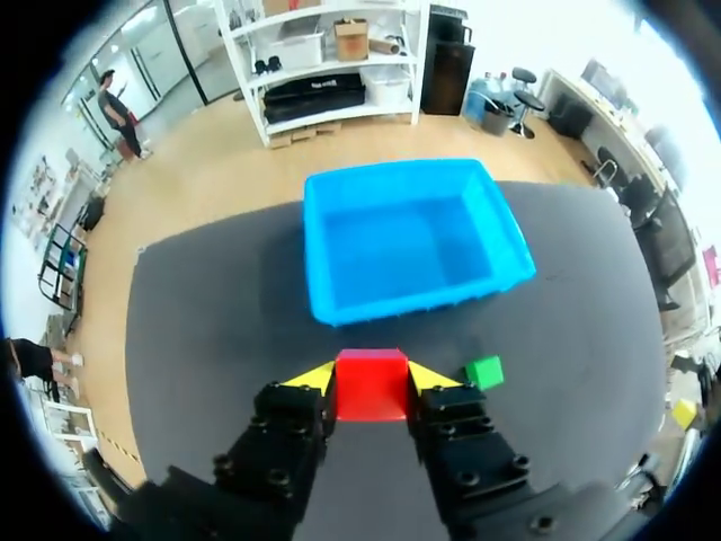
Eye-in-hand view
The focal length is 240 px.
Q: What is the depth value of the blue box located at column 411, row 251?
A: Along the camera's viewing axis, the blue box located at column 411, row 251 is 29.2 cm out.
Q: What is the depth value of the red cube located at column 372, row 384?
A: Along the camera's viewing axis, the red cube located at column 372, row 384 is 9.0 cm out.
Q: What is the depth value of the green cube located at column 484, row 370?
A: Along the camera's viewing axis, the green cube located at column 484, row 370 is 21.2 cm out.
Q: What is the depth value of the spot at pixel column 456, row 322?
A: Along the camera's viewing axis, the spot at pixel column 456, row 322 is 26.1 cm out.
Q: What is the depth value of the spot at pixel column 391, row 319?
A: Along the camera's viewing axis, the spot at pixel column 391, row 319 is 26.5 cm out.
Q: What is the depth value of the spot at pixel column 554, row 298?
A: Along the camera's viewing axis, the spot at pixel column 554, row 298 is 26.7 cm out.
